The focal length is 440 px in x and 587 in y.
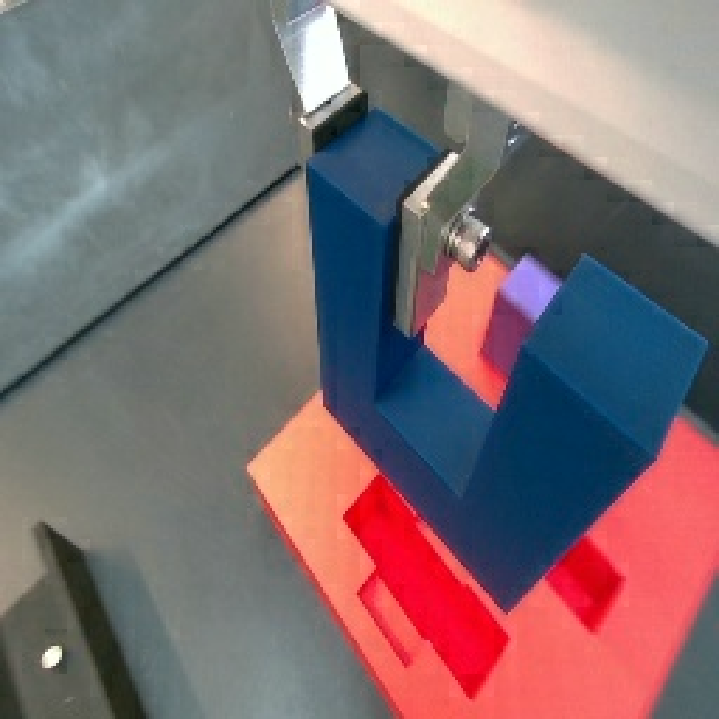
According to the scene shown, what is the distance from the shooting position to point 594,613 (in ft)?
0.866

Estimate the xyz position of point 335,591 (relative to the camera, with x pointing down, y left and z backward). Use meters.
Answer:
(0.102, 0.009, -0.255)

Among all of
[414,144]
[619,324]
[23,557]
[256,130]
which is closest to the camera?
[619,324]

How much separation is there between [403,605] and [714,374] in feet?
0.926

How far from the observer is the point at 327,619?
0.298 m

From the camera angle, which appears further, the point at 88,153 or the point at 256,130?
the point at 256,130

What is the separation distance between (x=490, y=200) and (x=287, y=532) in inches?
12.87

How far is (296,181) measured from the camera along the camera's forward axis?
1.608 ft

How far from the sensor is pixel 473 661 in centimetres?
25.9

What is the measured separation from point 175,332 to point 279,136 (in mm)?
204

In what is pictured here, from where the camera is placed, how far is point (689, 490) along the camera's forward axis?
0.270 m

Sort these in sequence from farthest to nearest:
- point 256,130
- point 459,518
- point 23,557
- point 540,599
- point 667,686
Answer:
point 256,130 > point 23,557 > point 667,686 > point 540,599 > point 459,518

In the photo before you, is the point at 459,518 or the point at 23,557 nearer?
the point at 459,518

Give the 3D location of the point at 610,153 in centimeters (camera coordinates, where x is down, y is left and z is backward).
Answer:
(-2.3, -3.9, -6.6)

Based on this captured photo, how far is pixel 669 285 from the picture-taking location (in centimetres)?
35.9

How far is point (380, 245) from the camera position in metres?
0.118

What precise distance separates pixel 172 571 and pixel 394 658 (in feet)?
0.562

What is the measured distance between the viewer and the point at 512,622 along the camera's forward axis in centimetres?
24.4

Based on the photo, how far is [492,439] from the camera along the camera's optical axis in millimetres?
122

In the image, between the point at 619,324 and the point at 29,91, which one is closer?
the point at 619,324

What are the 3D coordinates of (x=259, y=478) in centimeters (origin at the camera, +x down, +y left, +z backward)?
(5.9, 6.0, -28.6)

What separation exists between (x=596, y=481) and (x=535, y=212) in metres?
0.373

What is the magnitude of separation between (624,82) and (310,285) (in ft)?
1.225
